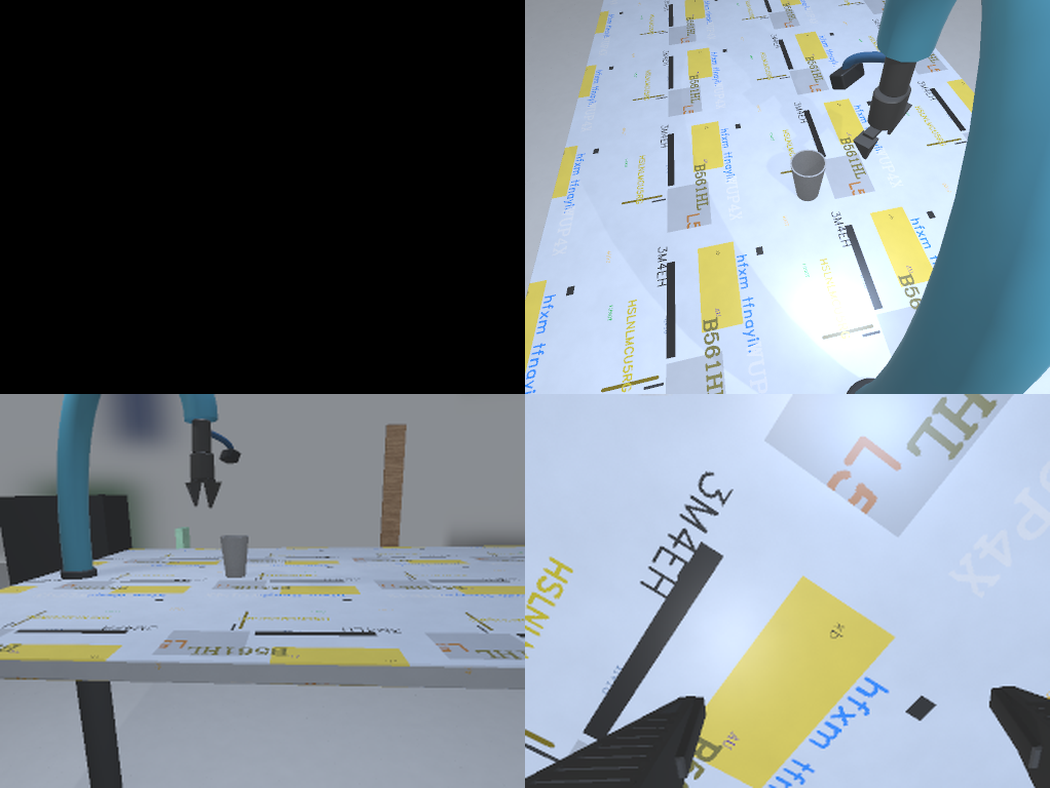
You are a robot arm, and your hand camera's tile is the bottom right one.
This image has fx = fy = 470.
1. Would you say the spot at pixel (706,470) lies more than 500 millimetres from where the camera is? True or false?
False
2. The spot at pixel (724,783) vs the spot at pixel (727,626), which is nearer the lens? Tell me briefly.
That's the spot at pixel (727,626).
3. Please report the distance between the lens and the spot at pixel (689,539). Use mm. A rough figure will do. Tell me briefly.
The spot at pixel (689,539) sits about 290 millimetres away.
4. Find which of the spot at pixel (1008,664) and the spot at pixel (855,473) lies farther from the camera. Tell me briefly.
The spot at pixel (1008,664) is the farther one.
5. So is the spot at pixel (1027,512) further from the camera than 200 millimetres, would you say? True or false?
True
